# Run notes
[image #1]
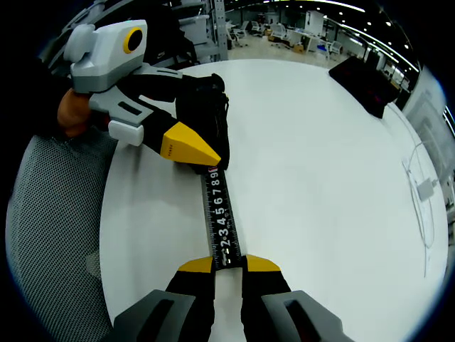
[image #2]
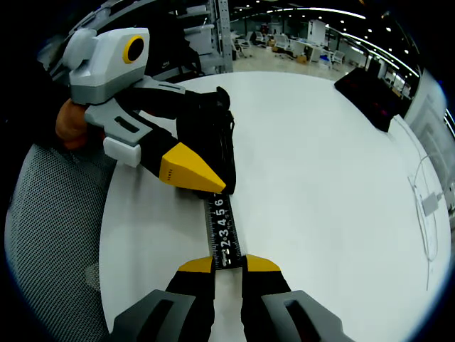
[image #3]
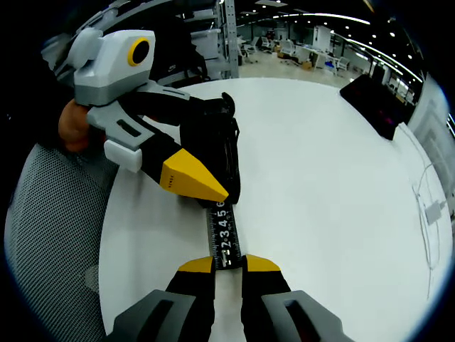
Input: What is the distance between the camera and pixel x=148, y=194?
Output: 173 millimeters
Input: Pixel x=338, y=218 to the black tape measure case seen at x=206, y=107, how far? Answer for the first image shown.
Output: 181 millimeters
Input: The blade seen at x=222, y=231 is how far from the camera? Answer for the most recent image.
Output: 131 millimeters
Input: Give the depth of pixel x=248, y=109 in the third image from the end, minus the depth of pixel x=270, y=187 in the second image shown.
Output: 54 millimeters
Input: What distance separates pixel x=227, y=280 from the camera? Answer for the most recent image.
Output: 116 millimeters
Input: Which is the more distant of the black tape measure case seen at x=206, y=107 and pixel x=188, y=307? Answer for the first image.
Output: the black tape measure case seen at x=206, y=107
